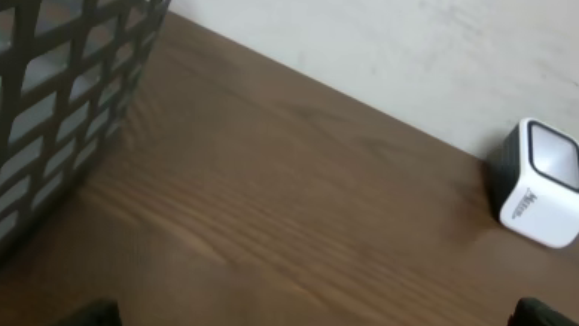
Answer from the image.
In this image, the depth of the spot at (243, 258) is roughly 0.332 metres.
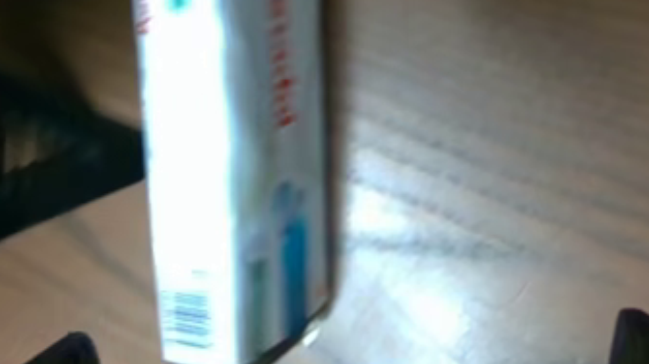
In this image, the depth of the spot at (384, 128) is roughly 0.198 metres.
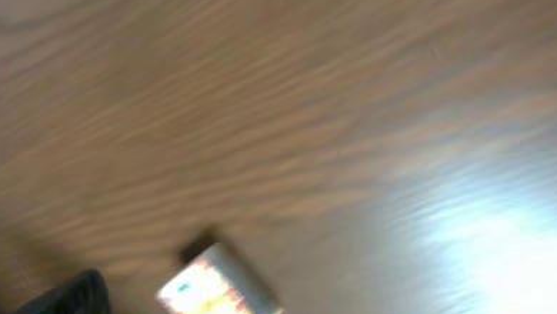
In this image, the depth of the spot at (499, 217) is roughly 0.273 metres.
